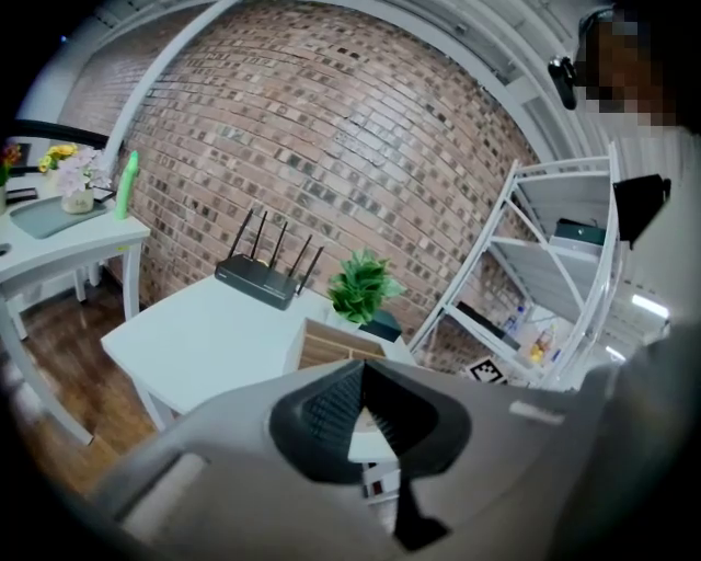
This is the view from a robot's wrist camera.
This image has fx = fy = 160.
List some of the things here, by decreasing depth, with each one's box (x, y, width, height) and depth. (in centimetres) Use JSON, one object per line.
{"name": "black box", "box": [359, 310, 43, 32], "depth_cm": 64.0}
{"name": "black wifi router", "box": [215, 209, 109, 101], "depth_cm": 46.0}
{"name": "green potted plant", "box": [327, 249, 78, 82], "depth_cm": 43.1}
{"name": "wooden box", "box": [294, 319, 92, 50], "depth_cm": 27.8}

